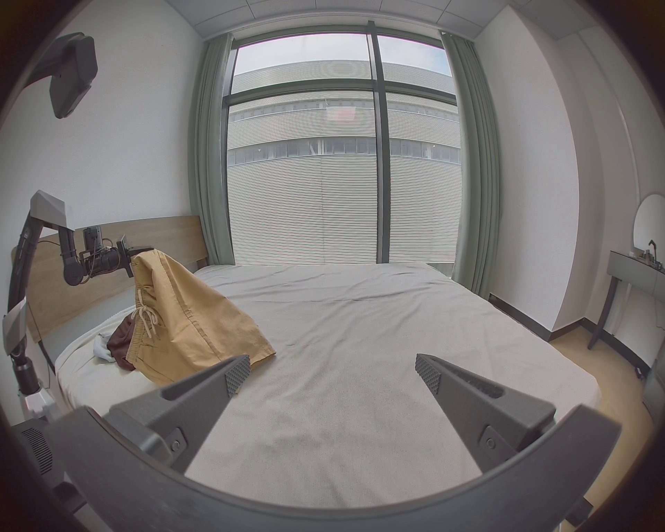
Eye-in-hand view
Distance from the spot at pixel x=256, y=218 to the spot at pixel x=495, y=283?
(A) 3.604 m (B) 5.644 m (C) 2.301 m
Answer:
(C) 2.301 m
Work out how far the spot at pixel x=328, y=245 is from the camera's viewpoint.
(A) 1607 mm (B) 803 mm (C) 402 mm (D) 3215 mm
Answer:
(A) 1607 mm
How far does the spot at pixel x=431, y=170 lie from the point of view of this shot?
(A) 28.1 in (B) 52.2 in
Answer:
(B) 52.2 in
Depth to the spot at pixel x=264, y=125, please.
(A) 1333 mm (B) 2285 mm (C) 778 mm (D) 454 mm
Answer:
(A) 1333 mm
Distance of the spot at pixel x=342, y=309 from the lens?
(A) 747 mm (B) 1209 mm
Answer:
(A) 747 mm
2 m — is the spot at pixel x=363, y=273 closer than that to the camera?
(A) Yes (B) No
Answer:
(A) Yes
